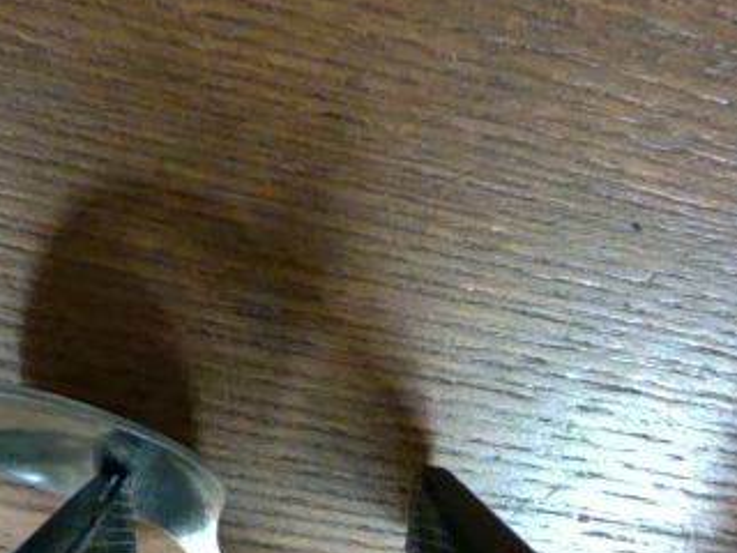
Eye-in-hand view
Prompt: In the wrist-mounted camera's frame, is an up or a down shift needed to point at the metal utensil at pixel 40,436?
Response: up

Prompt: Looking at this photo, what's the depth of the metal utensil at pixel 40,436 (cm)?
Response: 9.2 centimetres

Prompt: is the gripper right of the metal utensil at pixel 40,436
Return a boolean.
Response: true

